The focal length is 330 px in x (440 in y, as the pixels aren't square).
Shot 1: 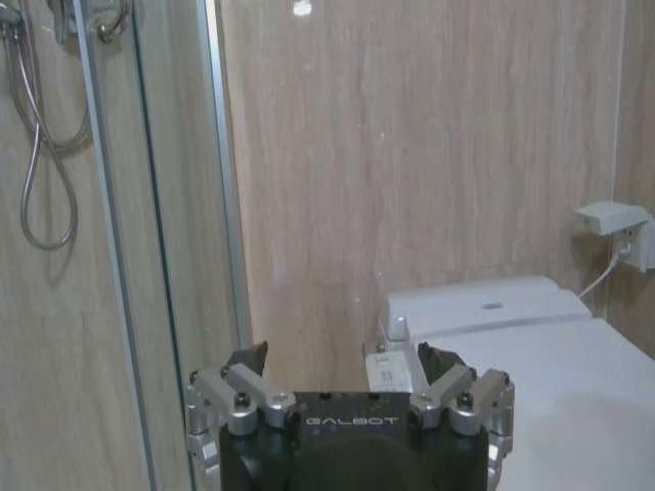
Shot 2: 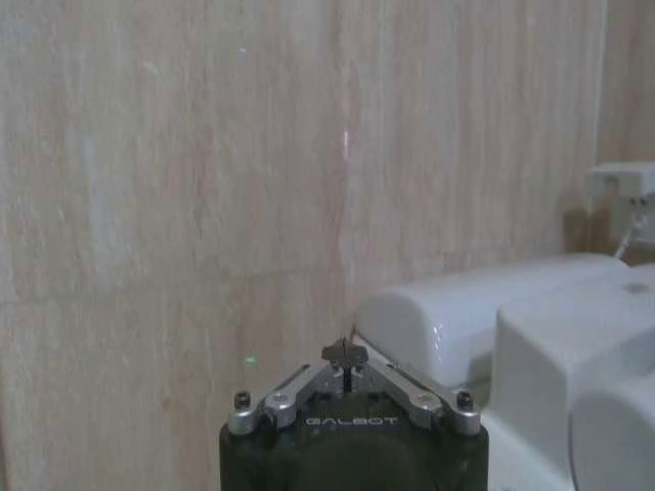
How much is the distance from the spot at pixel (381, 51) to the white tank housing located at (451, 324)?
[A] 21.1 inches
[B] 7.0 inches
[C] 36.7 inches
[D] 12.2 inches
[D]
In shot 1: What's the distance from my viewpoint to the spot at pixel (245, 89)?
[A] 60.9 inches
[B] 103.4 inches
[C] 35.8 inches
[C]
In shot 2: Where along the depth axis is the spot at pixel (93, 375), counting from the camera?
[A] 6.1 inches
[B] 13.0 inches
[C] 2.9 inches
[B]
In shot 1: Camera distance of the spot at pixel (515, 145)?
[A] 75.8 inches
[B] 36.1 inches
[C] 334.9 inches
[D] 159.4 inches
[B]
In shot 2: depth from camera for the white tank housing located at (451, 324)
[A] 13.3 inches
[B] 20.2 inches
[A]
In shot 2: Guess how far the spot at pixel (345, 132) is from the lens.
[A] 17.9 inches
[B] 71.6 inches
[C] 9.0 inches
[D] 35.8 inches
[A]
